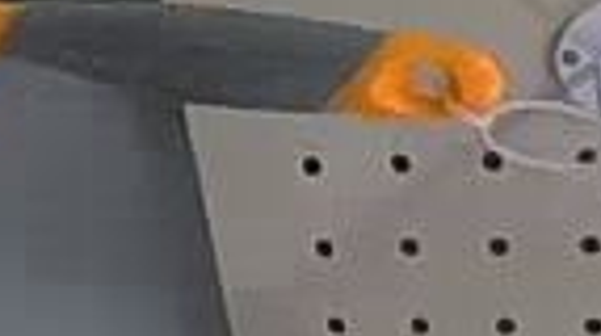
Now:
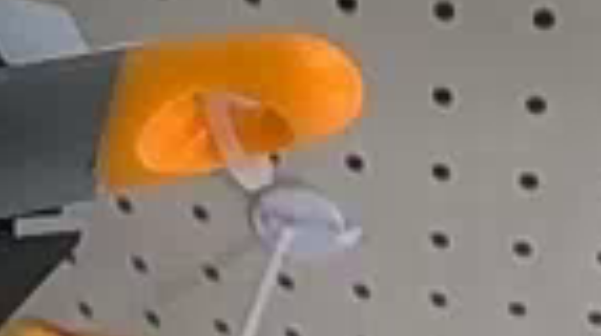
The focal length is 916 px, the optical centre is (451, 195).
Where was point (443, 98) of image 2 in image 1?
out of view
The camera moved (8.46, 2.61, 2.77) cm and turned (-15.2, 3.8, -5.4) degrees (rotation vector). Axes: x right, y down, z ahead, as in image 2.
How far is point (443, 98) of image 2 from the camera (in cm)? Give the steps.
Match in image 1: out of view, so can't triangulate
Depth by eye: about 28.4 cm
